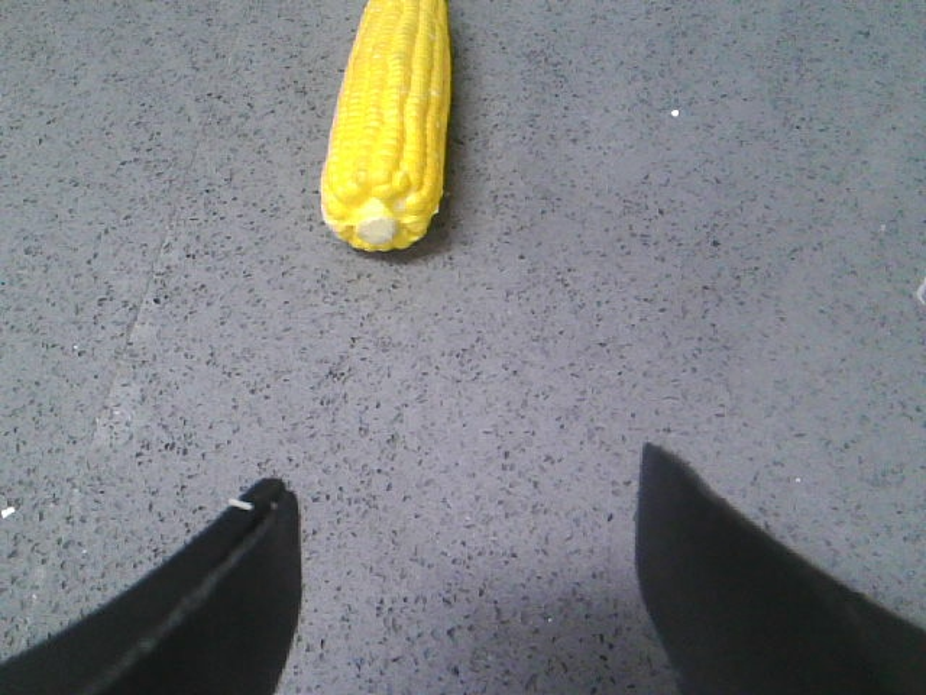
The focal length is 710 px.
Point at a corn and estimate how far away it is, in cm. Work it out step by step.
Pixel: (387, 145)
Endpoints: (335, 119), (446, 128)
Apparent span = sqrt((446 - 335)^2 + (128 - 119)^2) = 111 px
True span: about 4.6 cm
Distance = focal length * true span / apparent span = 710 * 4.6 / 111 = 29.4 cm
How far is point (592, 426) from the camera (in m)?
0.259
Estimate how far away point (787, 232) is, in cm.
30.7
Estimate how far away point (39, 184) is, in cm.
32.4
